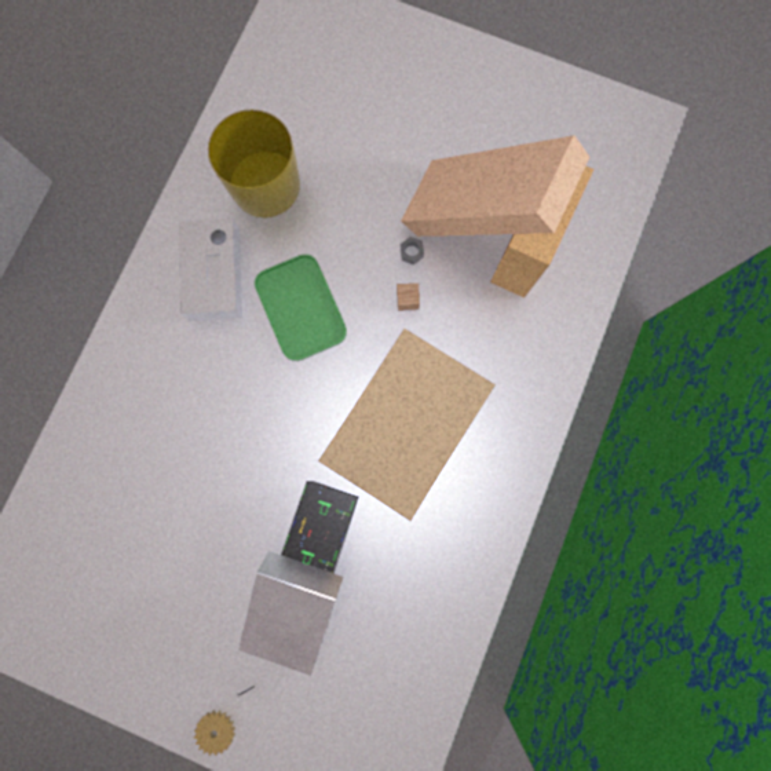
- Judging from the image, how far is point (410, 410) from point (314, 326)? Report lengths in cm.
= 18.1
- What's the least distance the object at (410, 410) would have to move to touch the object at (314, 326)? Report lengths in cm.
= 6.3
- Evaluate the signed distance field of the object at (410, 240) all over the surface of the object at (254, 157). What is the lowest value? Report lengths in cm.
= 16.6
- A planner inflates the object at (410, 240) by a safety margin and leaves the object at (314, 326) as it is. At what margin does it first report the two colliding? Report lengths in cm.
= 11.1
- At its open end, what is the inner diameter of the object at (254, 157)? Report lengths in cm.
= 10.8
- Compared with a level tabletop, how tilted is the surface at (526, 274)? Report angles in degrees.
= 90
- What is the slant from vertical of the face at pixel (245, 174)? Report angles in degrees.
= 90
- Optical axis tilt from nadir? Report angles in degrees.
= 9
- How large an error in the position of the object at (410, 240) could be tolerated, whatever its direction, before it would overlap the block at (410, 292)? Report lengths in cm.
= 3.6
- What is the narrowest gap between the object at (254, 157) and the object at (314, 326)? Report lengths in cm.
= 7.1
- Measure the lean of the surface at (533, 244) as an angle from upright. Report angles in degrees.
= 90
